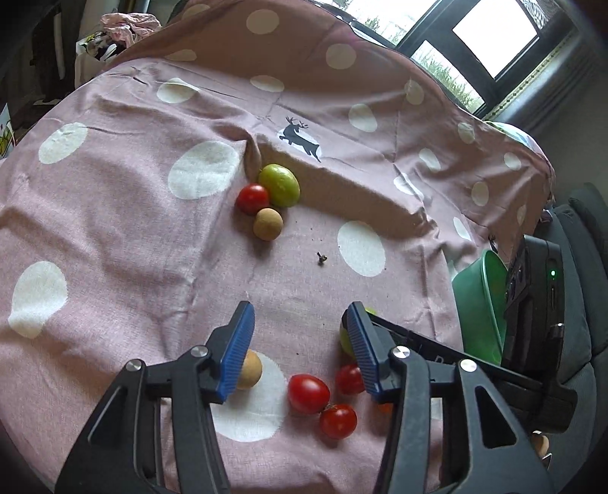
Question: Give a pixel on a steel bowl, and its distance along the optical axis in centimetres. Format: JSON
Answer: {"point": null, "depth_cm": null}

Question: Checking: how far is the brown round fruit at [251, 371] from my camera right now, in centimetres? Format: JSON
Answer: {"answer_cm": 13}

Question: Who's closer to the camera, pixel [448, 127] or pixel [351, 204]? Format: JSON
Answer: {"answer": "pixel [351, 204]"}

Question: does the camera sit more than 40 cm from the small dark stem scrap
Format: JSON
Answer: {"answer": false}

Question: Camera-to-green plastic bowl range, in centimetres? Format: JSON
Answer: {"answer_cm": 20}

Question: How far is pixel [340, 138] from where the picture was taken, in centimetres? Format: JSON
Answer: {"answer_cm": 36}

